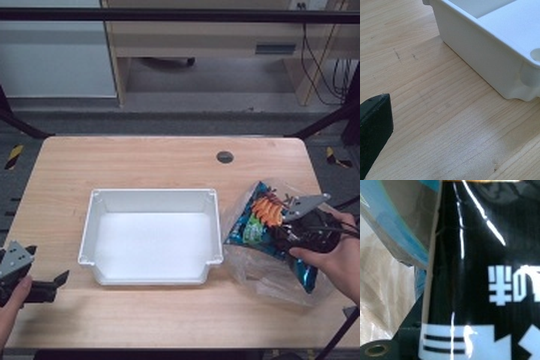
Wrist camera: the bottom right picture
- Please report the distance between the lens and the surface at (361, 190).
A: 8.2 cm
B: 4.4 cm
- A
- Report the point-to-point distance between the surface at (364, 285) and the surface at (533, 335).
A: 17.6 cm
B: 24.6 cm
C: 8.9 cm
D: 12.5 cm
- A
- how far away is the surface at (366, 316) from the camera in this shot
A: 34.2 cm
B: 20.4 cm
- B
- Figure out whether the surface at (364, 285) or the surface at (438, 312) is nearer the camera.
A: the surface at (438, 312)
B: the surface at (364, 285)
- A
- Does the surface at (533, 335) lie beyond 4 cm of the camera?
A: No
B: Yes
- B
- camera to the surface at (524, 349) distance pls
A: 5.4 cm
B: 15.2 cm
C: 25.4 cm
D: 9.1 cm
- A
